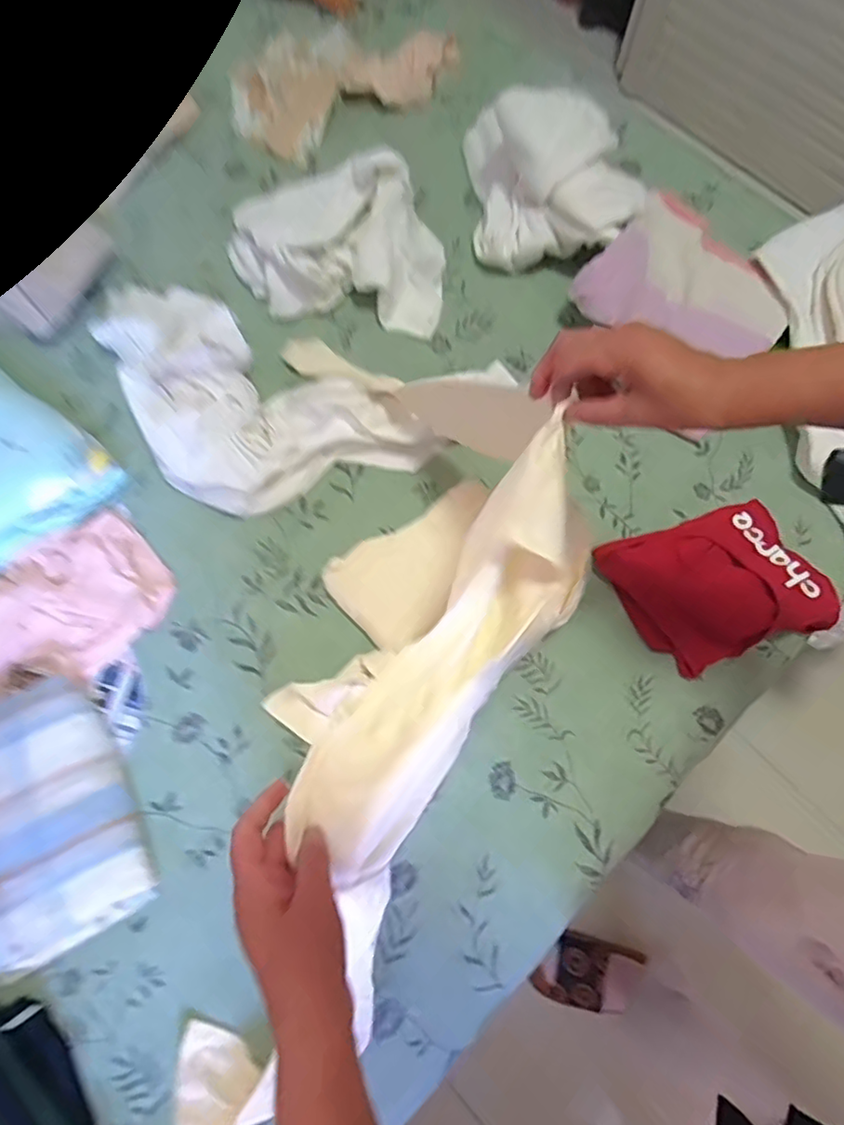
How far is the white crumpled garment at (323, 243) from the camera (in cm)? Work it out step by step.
Opposite edges: (228, 247), (443, 247)
True span: about 31.1 cm
Span in pixels = 443 - 228 = 215 px
Focal length: about 600 px
Depth = focal length * true span / span in pixels = 600 * 31.1 / 215 = 86.8 cm
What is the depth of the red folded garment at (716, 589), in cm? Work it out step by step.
Opposite edges: (644, 643), (827, 576)
True span: about 24.2 cm
Span in pixels = sqrt((827 - 644)^2 + (643 - 576)^2) = 195 px
Depth = focal length * true span / span in pixels = 600 * 24.2 / 195 = 74.5 cm
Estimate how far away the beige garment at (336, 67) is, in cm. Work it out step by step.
Opposite edges: (244, 138), (445, 35)
True span: about 38.2 cm
Span in pixels = sqrt((445 - 244)^2 + (138 - 35)^2) = 226 px
Depth = focal length * true span / span in pixels = 600 * 38.2 / 226 = 101.4 cm
